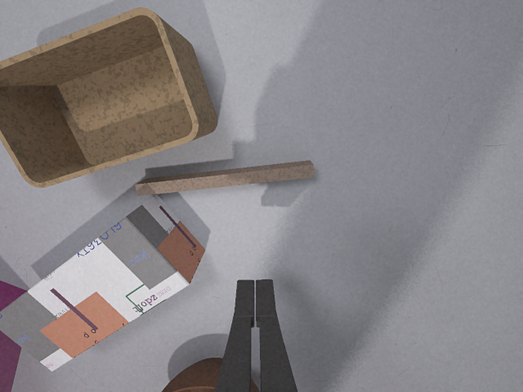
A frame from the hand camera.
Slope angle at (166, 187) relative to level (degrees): 0
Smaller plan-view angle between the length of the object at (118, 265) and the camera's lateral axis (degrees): 36
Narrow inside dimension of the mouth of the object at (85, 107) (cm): 6
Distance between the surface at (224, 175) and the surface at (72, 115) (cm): 12
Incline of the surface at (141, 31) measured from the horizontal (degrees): 90
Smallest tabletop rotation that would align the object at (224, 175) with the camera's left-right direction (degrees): 7
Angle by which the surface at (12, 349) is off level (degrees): 90
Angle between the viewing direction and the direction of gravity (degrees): 18
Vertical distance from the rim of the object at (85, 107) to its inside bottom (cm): 5
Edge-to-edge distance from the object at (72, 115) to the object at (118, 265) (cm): 3
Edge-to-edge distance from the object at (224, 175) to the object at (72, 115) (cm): 2
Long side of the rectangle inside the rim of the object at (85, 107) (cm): 11
